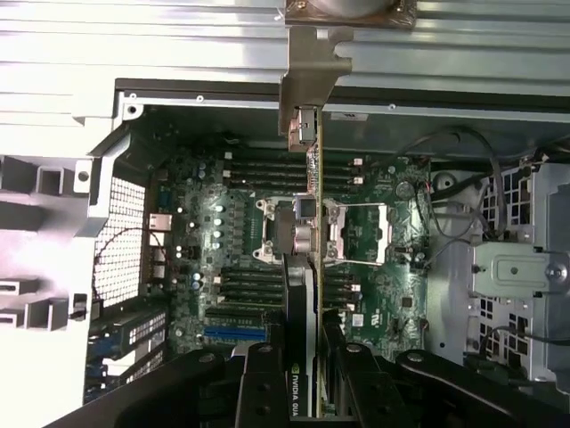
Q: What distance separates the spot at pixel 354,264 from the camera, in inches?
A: 15.3 inches
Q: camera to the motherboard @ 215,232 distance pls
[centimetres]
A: 38.9 centimetres
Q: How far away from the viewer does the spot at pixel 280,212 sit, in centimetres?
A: 39.1 centimetres
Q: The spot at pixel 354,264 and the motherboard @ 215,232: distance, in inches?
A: 6.2 inches
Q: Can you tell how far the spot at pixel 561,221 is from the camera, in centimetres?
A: 30.8 centimetres
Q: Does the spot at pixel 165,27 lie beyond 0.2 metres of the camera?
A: Yes
